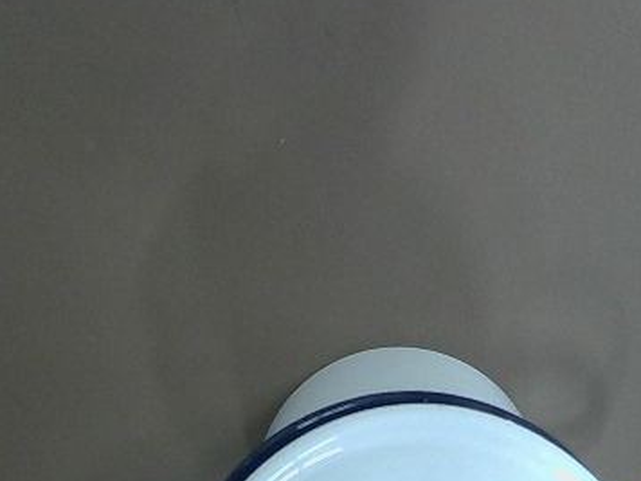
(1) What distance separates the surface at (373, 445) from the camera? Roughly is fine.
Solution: 18 centimeters
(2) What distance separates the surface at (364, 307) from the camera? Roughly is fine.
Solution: 30 centimeters
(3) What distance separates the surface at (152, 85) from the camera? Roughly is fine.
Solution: 30 centimeters
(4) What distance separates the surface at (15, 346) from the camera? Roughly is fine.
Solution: 30 centimeters
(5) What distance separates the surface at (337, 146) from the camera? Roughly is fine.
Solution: 29 centimeters
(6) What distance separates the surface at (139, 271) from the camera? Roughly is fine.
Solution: 30 centimeters
